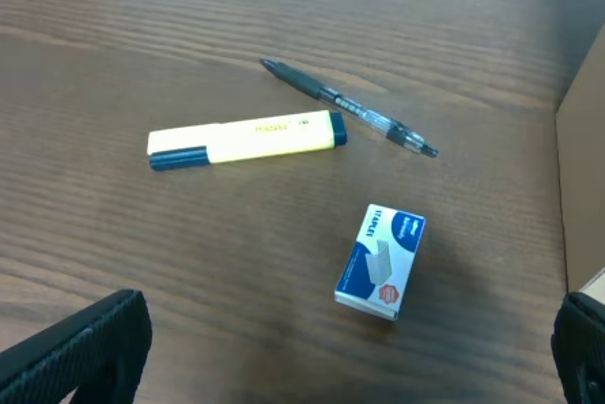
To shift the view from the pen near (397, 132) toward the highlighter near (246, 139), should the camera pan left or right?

left

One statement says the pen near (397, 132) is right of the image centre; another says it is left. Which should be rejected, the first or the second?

the second

